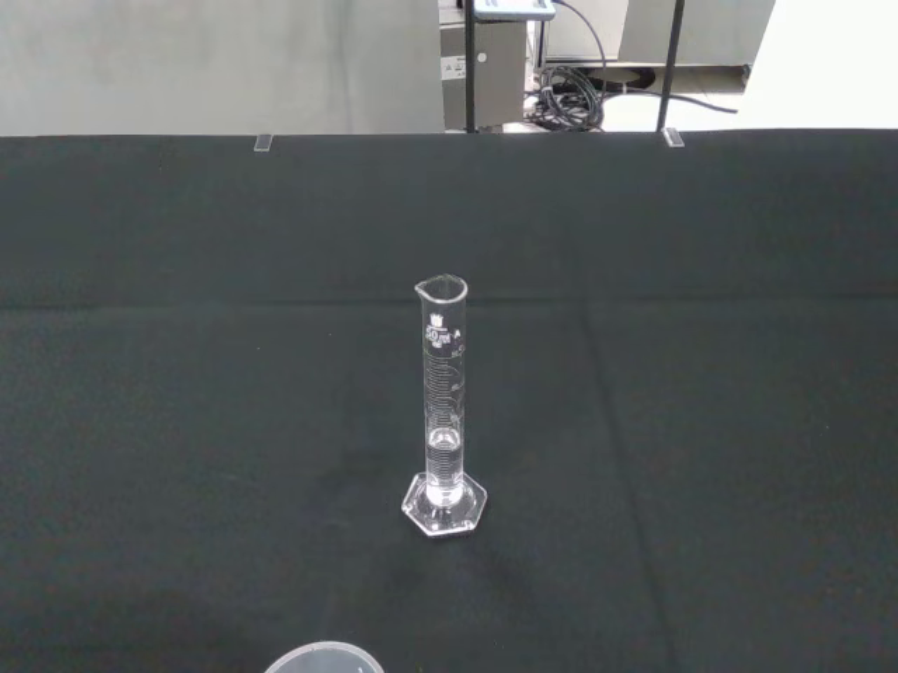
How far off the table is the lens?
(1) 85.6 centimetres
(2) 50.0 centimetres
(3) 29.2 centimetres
2
